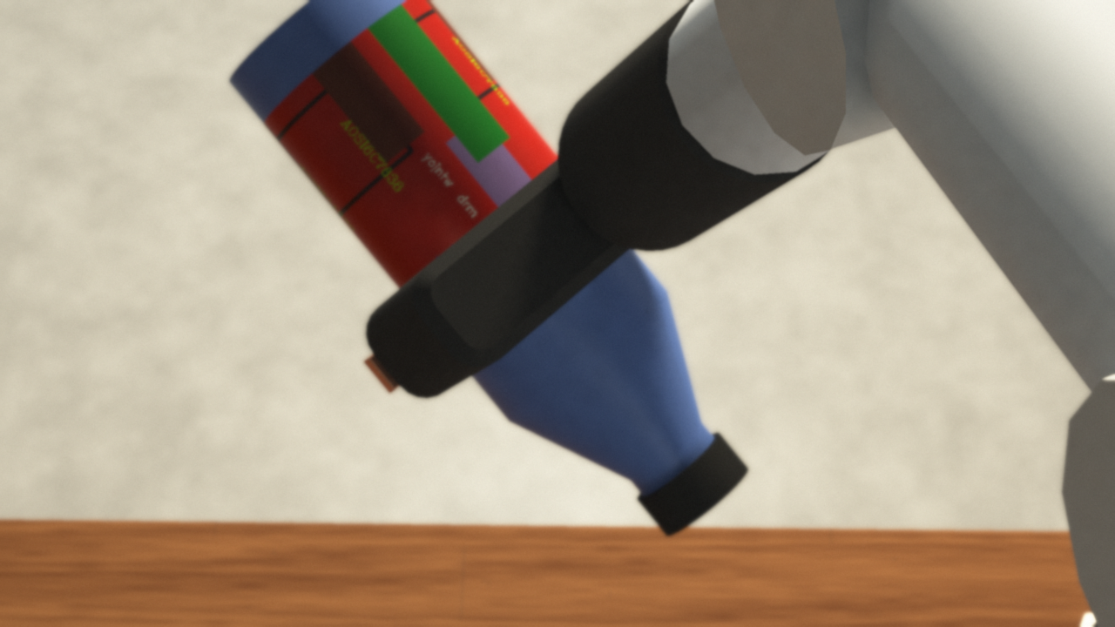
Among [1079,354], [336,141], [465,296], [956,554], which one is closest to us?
[1079,354]

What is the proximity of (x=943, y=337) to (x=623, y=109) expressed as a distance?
1.57 meters

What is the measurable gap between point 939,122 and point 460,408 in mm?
1633

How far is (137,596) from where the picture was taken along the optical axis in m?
0.83

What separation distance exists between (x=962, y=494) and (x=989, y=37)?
5.292 ft

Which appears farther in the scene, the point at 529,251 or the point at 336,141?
the point at 336,141

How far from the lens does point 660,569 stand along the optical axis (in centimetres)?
84.0

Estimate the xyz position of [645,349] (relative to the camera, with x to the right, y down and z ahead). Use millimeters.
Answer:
(24, 10, 581)

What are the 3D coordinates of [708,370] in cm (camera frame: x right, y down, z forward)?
(13.7, 5.2, 196.4)

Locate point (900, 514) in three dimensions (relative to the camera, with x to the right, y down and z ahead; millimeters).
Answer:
(296, 174, 1870)

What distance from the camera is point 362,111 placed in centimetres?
57.0

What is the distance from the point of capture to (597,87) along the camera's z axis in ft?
1.56

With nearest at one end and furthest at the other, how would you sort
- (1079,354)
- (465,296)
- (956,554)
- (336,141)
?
1. (1079,354)
2. (465,296)
3. (336,141)
4. (956,554)

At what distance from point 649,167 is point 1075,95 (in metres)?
0.17

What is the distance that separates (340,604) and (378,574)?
0.77 inches

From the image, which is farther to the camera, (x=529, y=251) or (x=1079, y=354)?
(x=529, y=251)

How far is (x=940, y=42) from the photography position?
0.32 meters

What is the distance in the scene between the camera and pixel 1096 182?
0.904 ft

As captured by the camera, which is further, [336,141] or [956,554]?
[956,554]

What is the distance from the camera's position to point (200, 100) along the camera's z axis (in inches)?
85.31

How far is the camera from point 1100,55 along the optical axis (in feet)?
0.96

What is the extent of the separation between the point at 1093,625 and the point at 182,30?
1.58 meters

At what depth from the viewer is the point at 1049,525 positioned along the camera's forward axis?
1863 mm
